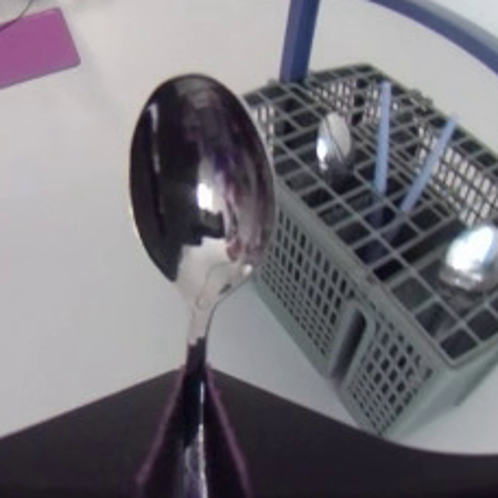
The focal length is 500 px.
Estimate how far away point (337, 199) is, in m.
0.252
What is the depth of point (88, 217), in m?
0.423
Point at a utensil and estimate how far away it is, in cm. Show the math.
Location: (335, 134)
Opposite edges: (334, 112), (334, 182)
Size in the image = 182 - 112 = 70 px
Physical size ≈ 3.7 cm
Distance from the camera = focal length · physical size / size in the image = 500 · 3.7 / 70 = 26.4 cm
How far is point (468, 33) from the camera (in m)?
0.180
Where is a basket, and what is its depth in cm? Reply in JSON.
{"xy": [407, 339], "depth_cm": 20.8}
